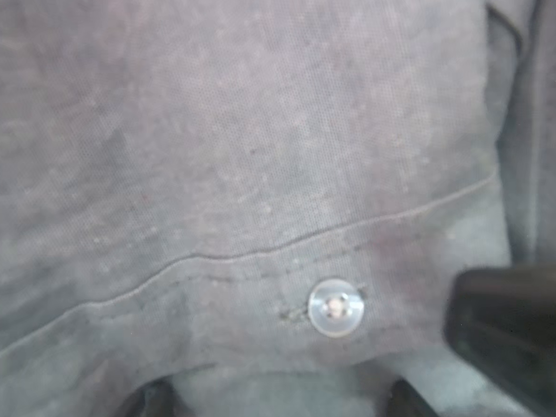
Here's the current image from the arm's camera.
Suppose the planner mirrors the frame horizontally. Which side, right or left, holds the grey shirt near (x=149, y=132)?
right

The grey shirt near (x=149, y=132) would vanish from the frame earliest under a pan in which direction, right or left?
right

